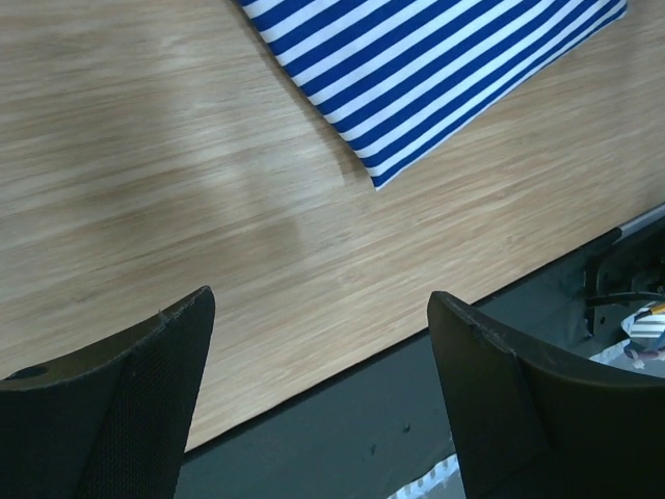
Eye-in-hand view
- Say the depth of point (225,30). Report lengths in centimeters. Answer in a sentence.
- The camera is 15 centimeters from point (225,30).
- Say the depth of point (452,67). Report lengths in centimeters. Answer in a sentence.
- That's 18 centimeters.
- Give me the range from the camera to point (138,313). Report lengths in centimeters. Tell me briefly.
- Approximately 17 centimeters.
